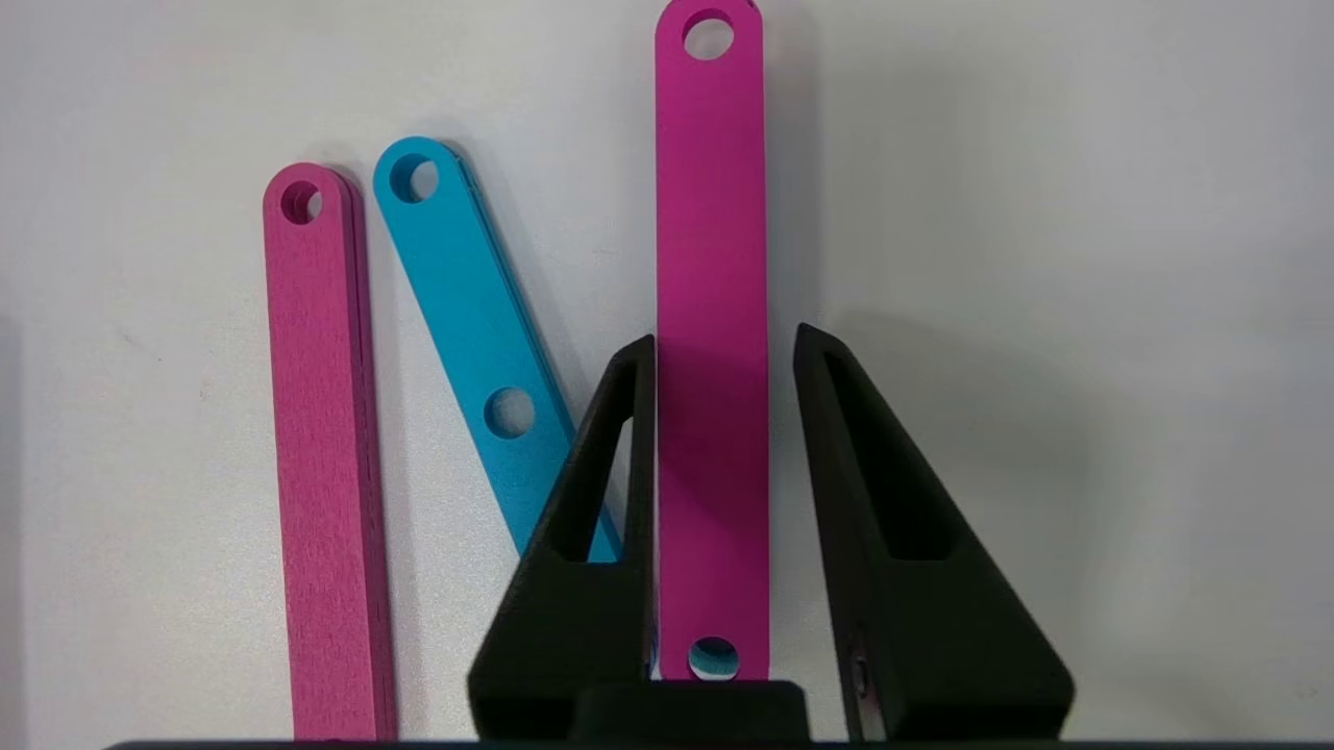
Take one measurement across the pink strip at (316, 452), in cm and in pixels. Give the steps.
Physical size ≈ 2.0 cm
Endpoints: (276, 455), (379, 448)
Apparent size = √((379 − 276)² + (455 − 448)²) = 103 px
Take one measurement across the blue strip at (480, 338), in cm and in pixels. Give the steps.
Physical size ≈ 1.9 cm
Endpoints: (438, 355), (529, 319)
Apparent size = √((529 − 438)² + (355 − 319)²) = 98 px
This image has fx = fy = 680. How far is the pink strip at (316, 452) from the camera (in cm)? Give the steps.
Distance = focal length × physical size ÷ apparent size = 680 × 2.0 ÷ 103 = 13.2 cm
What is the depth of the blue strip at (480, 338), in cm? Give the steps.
Distance = focal length × physical size ÷ apparent size = 680 × 1.9 ÷ 98 = 13.2 cm
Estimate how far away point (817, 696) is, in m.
0.128
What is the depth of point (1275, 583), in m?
0.120
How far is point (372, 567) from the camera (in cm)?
13.6
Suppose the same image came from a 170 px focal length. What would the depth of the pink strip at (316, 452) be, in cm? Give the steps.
Distance = focal length × physical size ÷ apparent size = 170 × 2.0 ÷ 103 = 3.3 cm
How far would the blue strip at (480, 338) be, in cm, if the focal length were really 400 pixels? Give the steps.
Distance = focal length × physical size ÷ apparent size = 400 × 1.9 ÷ 98 = 7.8 cm
